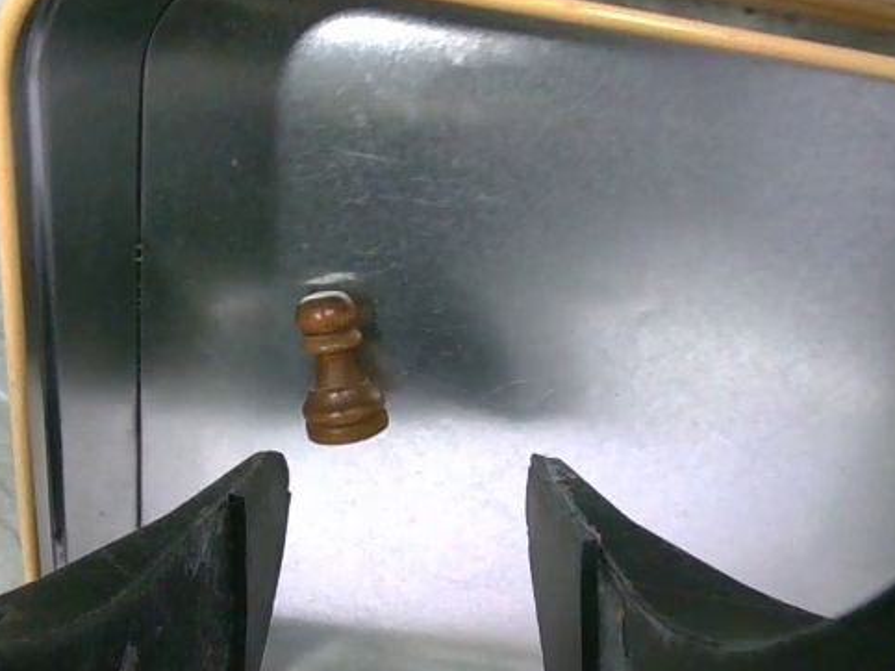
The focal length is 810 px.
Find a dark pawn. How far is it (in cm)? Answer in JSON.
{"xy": [341, 371], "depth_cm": 15.6}
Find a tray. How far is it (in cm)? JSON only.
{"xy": [15, 301], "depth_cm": 10.3}
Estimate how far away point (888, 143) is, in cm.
14.5
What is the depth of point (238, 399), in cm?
16.7
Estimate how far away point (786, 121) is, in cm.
14.4
